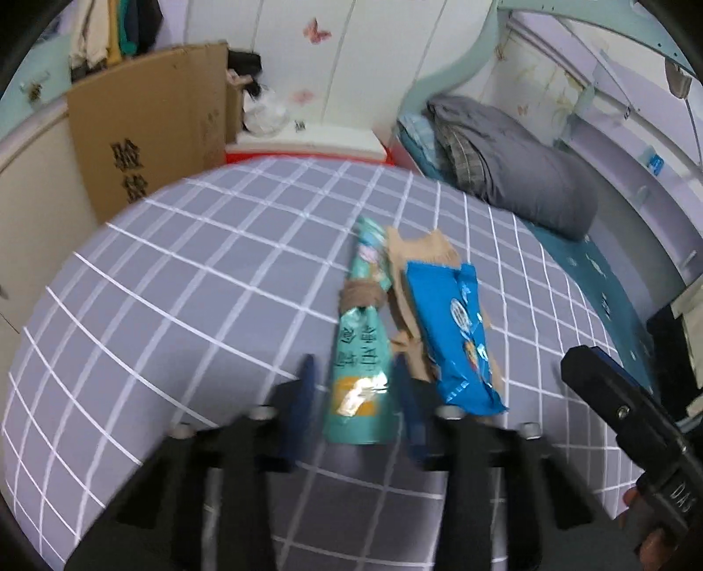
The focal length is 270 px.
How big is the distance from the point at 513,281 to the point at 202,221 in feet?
0.85

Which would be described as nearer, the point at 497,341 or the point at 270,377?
the point at 270,377

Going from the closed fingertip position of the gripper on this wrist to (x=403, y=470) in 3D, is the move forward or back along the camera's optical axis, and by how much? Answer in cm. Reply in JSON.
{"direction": "back", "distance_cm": 2.4}

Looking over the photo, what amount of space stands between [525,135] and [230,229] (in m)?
1.46

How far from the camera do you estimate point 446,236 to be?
22.3 centimetres

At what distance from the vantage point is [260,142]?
924 millimetres

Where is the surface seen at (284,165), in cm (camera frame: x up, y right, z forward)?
(12.5, -6.7, 23.7)

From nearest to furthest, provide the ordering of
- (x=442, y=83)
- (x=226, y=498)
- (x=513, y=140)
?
1. (x=226, y=498)
2. (x=513, y=140)
3. (x=442, y=83)

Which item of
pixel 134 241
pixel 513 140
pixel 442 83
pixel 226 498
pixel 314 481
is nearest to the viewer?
pixel 226 498

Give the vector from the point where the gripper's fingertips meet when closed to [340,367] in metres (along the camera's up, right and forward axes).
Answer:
(0.002, -0.005, -0.012)

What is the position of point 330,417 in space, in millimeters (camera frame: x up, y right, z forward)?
(-53, -10, 108)

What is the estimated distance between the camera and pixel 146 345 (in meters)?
0.11

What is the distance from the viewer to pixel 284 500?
0.289 ft

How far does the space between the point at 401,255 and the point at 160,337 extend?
0.523 feet

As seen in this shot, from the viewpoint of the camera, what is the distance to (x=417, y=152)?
1078 millimetres

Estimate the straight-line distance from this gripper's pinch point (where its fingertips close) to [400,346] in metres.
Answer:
0.03

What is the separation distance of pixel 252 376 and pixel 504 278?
20.7 centimetres

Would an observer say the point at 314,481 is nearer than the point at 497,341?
Yes

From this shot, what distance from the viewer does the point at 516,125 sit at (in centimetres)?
103.9

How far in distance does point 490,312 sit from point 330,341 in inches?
4.68

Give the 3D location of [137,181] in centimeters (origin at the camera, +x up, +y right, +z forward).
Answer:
(33.2, -63.5, 55.4)

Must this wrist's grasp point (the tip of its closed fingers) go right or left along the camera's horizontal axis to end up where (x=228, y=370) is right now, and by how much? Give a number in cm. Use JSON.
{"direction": "left", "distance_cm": 6.1}

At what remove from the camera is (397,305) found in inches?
6.47

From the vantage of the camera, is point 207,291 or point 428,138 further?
point 428,138

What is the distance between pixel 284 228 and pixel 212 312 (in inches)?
3.18

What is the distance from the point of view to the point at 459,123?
2.922 ft

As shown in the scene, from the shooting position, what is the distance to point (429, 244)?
19.8 centimetres
